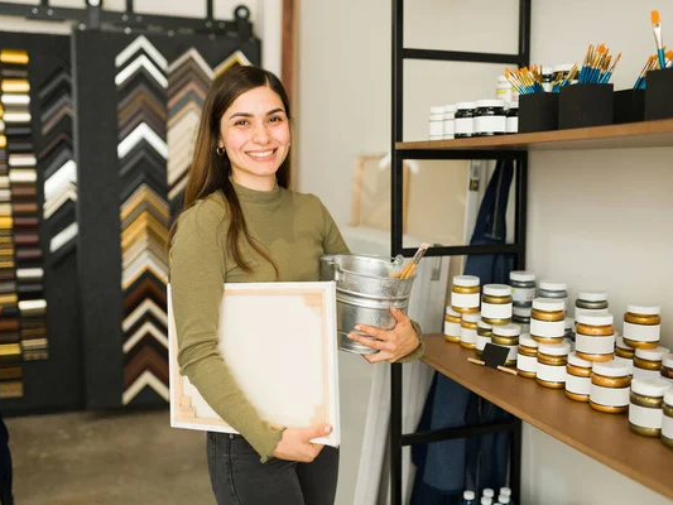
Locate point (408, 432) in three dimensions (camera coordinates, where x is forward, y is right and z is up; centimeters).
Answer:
(206, 22, -55)

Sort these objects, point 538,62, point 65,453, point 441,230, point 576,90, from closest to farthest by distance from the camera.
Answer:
point 576,90 → point 538,62 → point 441,230 → point 65,453

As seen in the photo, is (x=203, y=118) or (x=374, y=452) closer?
(x=203, y=118)

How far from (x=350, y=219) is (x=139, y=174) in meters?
1.34

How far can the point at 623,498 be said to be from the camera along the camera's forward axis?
165cm

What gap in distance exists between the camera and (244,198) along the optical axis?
145cm

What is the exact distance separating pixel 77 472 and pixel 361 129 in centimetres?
208

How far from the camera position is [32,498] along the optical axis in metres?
2.96

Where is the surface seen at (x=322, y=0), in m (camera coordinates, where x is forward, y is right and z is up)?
(3.38, -0.07, 1.26)

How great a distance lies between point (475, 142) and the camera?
4.98 ft

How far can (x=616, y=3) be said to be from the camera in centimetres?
159

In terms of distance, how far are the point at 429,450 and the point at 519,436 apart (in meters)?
0.27

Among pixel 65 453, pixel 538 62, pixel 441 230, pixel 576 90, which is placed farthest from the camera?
pixel 65 453

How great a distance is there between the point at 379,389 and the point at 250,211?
880 mm

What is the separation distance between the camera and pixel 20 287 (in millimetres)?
3823

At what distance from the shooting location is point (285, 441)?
1.27m

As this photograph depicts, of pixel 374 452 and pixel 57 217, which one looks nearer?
pixel 374 452

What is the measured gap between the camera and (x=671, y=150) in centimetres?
146

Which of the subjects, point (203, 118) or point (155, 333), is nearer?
point (203, 118)

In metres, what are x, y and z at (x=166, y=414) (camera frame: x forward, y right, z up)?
(3.98, -1.00, -0.95)

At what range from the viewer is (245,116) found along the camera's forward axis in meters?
1.41

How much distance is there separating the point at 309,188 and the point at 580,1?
6.99 ft

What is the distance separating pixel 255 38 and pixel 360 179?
1.55 meters
